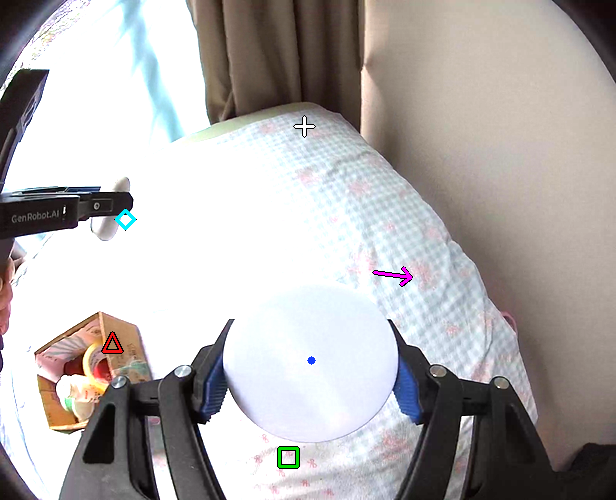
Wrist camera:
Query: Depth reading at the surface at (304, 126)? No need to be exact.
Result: 53cm
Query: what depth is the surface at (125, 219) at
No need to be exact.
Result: 44cm
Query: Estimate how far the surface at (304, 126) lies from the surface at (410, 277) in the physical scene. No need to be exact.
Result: 44cm
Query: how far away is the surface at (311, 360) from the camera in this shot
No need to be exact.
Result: 8cm
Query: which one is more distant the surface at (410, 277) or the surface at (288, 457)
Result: The surface at (410, 277)
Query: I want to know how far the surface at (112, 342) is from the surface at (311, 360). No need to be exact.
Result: 34cm
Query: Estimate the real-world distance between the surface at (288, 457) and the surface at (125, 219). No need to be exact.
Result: 59cm
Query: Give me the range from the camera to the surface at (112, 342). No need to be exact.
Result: 24cm
